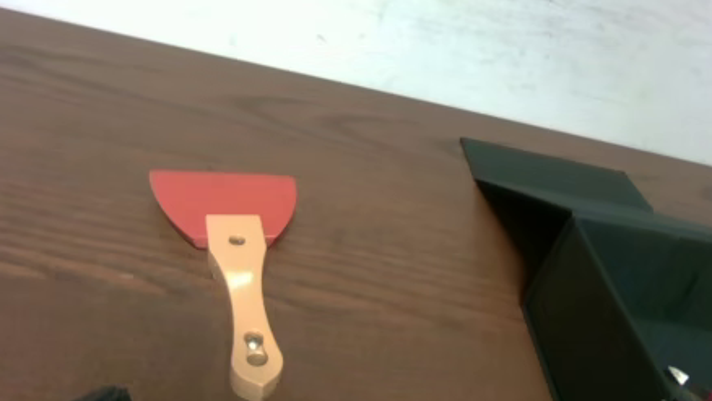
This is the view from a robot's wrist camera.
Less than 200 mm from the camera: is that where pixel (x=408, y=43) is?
no
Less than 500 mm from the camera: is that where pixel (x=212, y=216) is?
yes
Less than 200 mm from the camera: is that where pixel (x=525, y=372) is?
no
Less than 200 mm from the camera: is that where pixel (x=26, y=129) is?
no
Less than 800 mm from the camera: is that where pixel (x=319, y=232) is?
yes
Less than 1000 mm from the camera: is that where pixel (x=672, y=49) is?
yes
